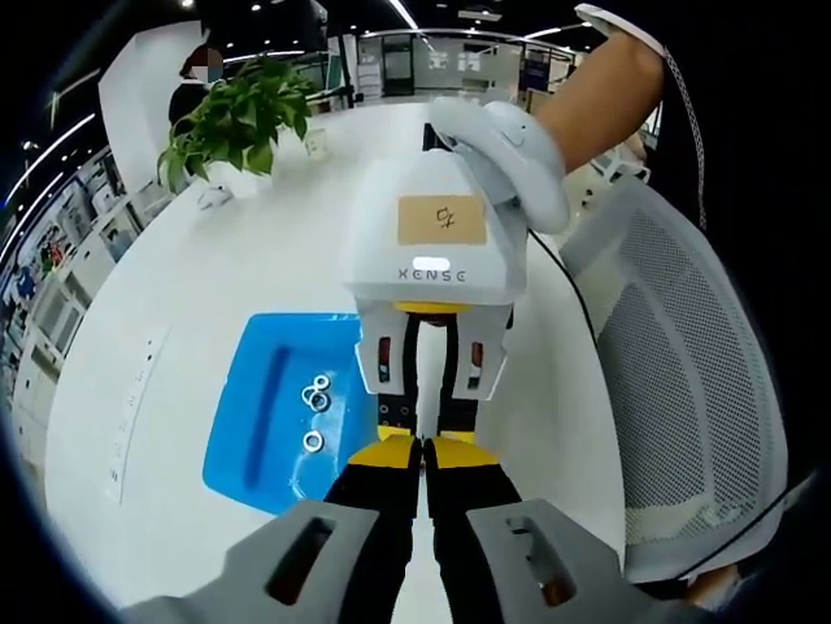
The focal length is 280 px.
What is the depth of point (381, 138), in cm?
73.0
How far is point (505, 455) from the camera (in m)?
0.196
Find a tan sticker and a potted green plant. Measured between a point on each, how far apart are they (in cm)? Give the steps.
Tan sticker: pixel (431, 220), depth ≈ 7.4 cm
Potted green plant: pixel (240, 116), depth ≈ 31.6 cm
Gap across the image ≈ 46.3 cm
Depth gap = 31.6 − 7.4 = 24.2 cm
Distance = √(gap across the image² + depth gap²) = √(46.3² + 24.2²) = 52.2 cm
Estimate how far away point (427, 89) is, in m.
4.497
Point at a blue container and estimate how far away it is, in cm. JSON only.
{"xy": [257, 464], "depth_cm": 18.4}
